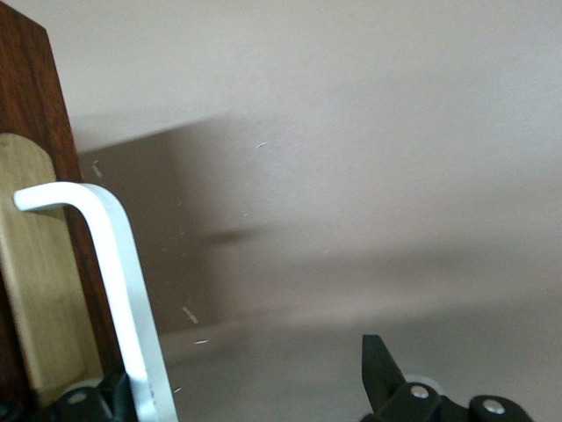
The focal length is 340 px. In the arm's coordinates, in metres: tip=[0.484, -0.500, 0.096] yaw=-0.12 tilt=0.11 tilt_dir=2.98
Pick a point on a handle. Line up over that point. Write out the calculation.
Handle: pixel (118, 272)
Going straight down, the gripper lands at: (285, 282)
Gap right in the image ≈ -0.040 m
Gap up in the image ≈ 0.048 m
Image right, in the arm's axes = (cos(yaw), sin(yaw)) = (cos(-0.12), sin(-0.12)) = (0.993, -0.120)
Image up, in the arm's axes = (-sin(yaw), cos(yaw)) = (0.120, 0.993)
Move = gap right · image right + gap up · image up = -0.040 · (0.993, -0.120) + 0.048 · (0.120, 0.993) = (-0.034, 0.052) m
Goal = tip + move = (0.484, -0.500) + (-0.034, 0.052) = (0.450, -0.448) m
Length of the move = √((-0.034)² + 0.052²) = 0.062 m
Lined up already (within 0.02 m)? 0.062 ≥ 0.02, so no
